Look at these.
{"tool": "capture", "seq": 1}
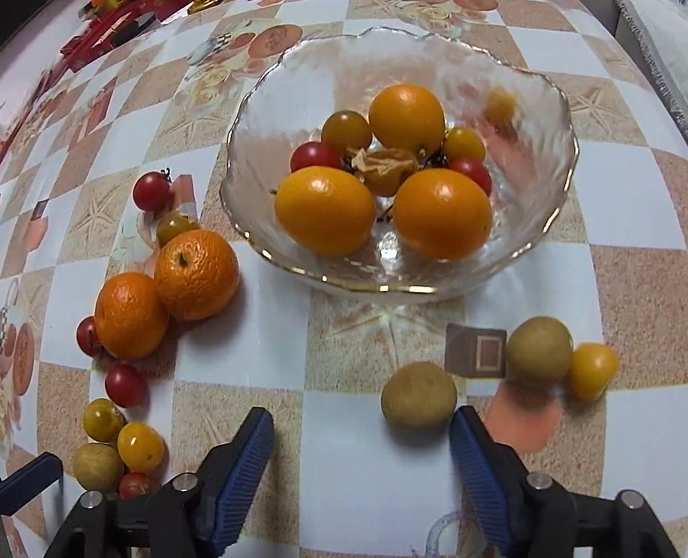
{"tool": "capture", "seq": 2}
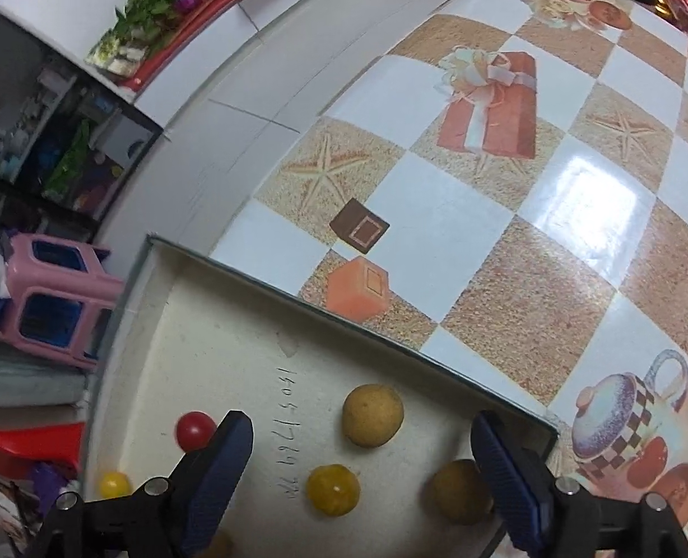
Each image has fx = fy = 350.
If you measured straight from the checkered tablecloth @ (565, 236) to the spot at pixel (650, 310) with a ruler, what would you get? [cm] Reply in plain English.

My estimate is 5.7 centimetres.

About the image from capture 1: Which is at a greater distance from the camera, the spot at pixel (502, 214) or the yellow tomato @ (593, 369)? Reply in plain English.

The spot at pixel (502, 214) is the more distant one.

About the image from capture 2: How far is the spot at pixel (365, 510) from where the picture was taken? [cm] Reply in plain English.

Estimated at 12.8 centimetres.

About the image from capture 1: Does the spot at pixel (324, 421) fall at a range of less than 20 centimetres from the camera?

Yep.

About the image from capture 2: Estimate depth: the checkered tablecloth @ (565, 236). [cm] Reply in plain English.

13.8 centimetres, roughly.

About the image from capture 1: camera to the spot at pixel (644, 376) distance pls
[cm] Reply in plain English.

Its depth is about 10.2 centimetres.

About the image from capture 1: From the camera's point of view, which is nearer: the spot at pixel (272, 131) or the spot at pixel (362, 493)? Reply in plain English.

It's the spot at pixel (362, 493).

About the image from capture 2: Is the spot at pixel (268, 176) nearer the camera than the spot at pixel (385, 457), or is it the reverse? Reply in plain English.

The spot at pixel (385, 457), it seems.

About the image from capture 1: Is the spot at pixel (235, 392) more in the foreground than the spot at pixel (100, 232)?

Yep.

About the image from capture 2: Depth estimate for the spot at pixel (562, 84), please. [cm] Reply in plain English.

About 15.7 centimetres from the camera.

